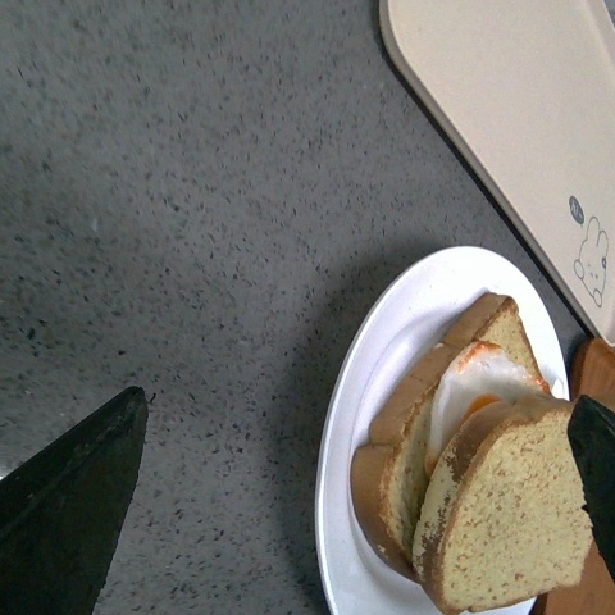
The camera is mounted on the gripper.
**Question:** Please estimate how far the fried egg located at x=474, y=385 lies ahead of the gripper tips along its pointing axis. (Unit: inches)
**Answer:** 4.8 inches

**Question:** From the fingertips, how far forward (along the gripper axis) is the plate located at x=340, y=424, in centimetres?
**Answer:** 7.4 centimetres

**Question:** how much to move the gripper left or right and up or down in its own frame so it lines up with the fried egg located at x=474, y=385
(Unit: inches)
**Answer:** 2.9 inches right; 3.4 inches down

